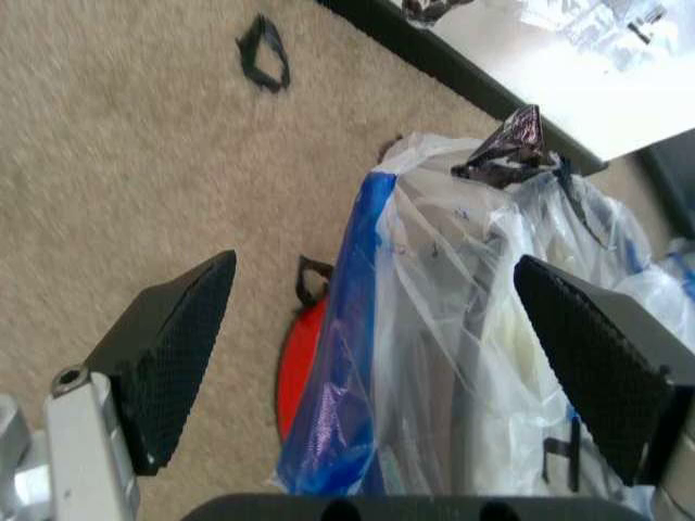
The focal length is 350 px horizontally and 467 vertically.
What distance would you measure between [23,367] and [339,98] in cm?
37.6

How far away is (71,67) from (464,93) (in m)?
0.519

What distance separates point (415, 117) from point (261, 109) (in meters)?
0.240

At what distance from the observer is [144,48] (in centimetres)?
34.0

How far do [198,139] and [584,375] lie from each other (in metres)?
0.360

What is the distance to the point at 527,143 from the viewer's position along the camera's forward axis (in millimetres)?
187

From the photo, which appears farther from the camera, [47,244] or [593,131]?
[593,131]

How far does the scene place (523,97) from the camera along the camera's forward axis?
579mm

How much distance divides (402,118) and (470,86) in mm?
138

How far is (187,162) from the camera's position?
350 mm

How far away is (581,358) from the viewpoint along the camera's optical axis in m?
0.091

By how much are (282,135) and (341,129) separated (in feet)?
0.274

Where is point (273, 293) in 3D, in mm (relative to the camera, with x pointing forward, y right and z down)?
(385, -78, 25)

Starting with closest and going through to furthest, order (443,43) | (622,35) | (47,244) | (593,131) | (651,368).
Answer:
(651,368)
(47,244)
(622,35)
(443,43)
(593,131)

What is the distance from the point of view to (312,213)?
0.421 meters

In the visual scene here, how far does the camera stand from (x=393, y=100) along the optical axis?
50.6cm

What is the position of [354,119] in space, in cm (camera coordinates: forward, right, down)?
(46.6, 1.3, -14.1)

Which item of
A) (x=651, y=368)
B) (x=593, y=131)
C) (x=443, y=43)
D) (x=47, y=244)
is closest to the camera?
(x=651, y=368)

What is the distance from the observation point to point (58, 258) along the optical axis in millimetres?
289

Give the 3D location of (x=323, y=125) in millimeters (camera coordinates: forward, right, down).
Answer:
(439, -27, -128)

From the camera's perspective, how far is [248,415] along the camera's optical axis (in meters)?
0.358

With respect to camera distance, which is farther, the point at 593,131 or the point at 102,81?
the point at 593,131
